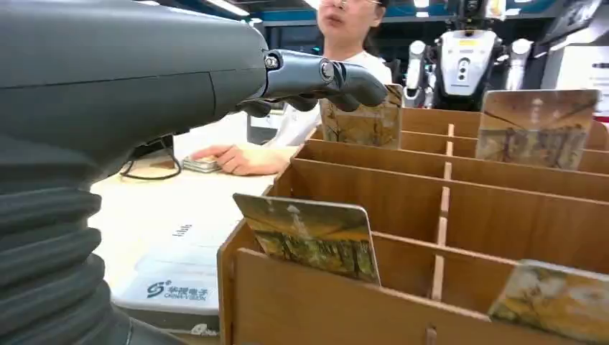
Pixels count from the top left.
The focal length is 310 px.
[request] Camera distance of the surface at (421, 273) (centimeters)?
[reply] 14.6
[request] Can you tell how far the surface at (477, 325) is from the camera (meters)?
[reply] 0.111
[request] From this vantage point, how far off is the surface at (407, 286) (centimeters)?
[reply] 15.0
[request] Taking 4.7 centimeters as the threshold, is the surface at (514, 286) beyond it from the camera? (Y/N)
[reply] Y.
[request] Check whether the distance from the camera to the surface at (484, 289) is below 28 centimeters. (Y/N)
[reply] Y.
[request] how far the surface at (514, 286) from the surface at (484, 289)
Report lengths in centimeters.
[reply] 5.6
